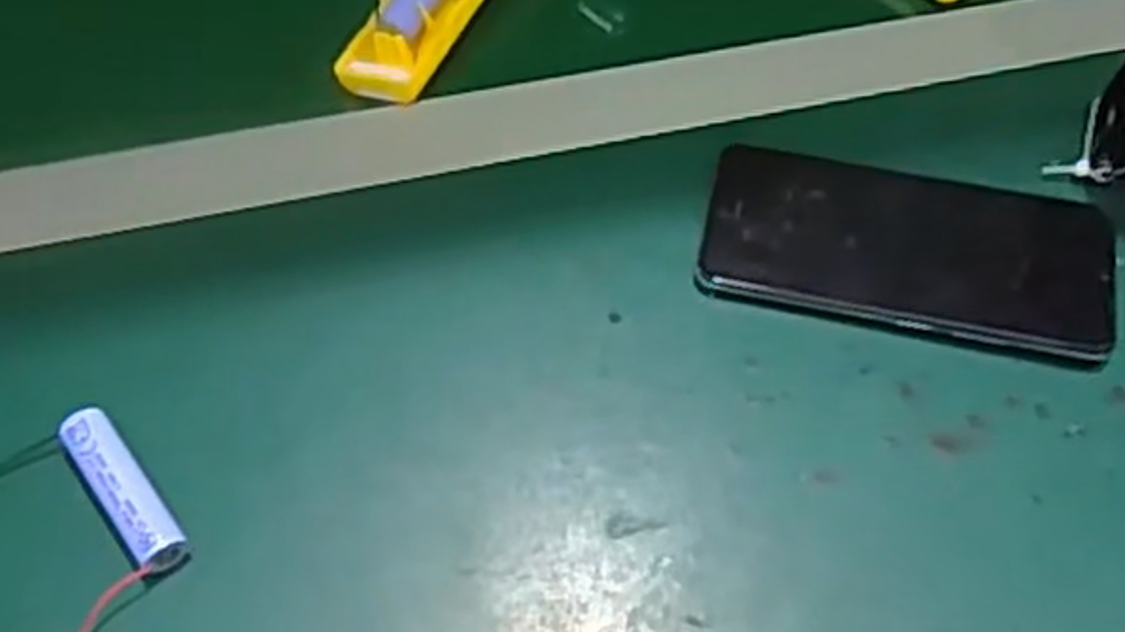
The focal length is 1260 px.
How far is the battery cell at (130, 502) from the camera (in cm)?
45.2
